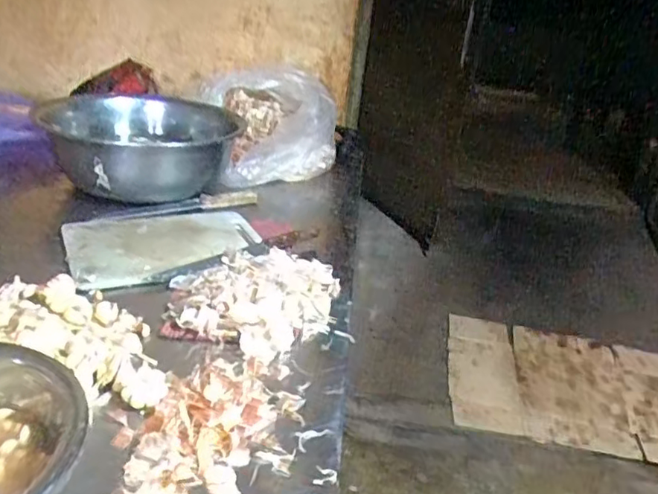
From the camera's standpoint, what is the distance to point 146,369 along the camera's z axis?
0.683 m

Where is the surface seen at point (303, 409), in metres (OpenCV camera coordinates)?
(-0.032, 0.201, 0.698)

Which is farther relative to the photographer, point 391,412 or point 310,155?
point 391,412

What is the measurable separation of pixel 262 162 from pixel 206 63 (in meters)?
0.502

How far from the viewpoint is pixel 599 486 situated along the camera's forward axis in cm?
159.3

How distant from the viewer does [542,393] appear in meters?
1.963

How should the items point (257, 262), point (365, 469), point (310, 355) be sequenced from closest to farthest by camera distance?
point (310, 355)
point (257, 262)
point (365, 469)

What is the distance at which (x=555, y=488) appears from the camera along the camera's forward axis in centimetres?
158.5

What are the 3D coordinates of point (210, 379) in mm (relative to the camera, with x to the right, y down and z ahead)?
(-144, 162, 687)

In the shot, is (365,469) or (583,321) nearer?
(365,469)

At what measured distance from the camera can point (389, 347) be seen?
2034 millimetres

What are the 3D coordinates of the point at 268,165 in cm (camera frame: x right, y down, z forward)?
(-14.4, -19.3, 133.6)

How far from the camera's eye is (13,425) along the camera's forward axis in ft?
1.858

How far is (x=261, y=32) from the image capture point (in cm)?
158.8

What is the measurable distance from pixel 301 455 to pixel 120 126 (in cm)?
96.7

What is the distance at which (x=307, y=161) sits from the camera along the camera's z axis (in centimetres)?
140.1

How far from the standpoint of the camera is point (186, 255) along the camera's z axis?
100.5 cm

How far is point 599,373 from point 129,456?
6.387 feet

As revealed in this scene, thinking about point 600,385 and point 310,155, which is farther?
point 600,385

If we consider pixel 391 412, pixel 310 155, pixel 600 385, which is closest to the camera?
pixel 310 155

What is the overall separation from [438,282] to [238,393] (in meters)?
1.615

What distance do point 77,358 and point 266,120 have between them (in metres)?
0.894

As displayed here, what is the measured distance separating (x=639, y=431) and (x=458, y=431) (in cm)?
59.5
